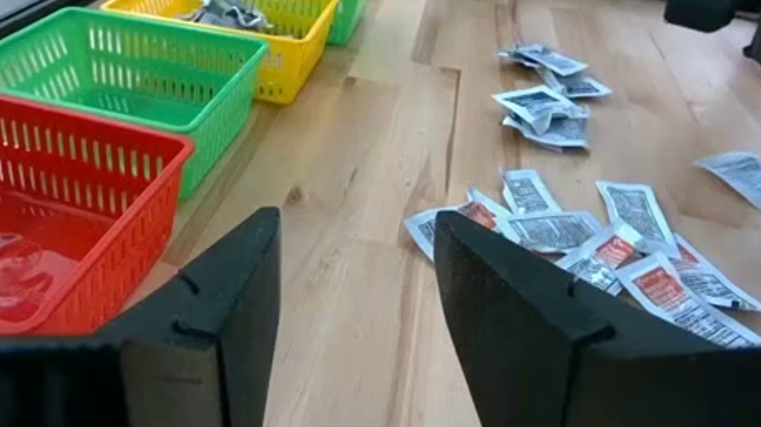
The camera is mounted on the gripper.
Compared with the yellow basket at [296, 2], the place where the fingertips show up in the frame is lower.
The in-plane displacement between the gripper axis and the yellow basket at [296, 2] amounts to 2.6 cm to the left and 0.8 cm up.
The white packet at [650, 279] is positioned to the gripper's right.
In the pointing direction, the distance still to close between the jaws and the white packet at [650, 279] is 12.5 cm.
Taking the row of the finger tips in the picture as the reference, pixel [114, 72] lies above it.
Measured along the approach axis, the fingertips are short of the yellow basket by 37.0 cm.
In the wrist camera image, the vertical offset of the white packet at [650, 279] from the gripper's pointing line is 9.9 cm down.
